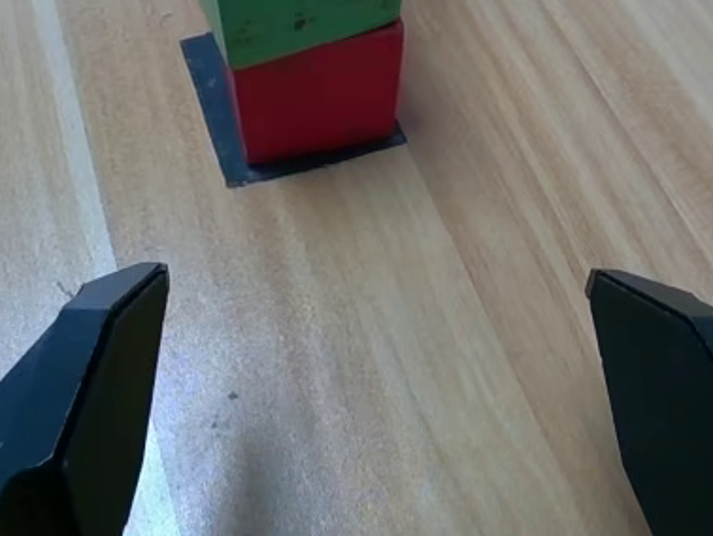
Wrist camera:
The range from the camera to the surface at (508, 284) is 18.3 cm.
Seen from the camera, the small matte red cube at (321, 91) lies at a depth of 17.8 cm.
Along the camera's viewing axis, the surface at (121, 340) is 10.2 cm out.
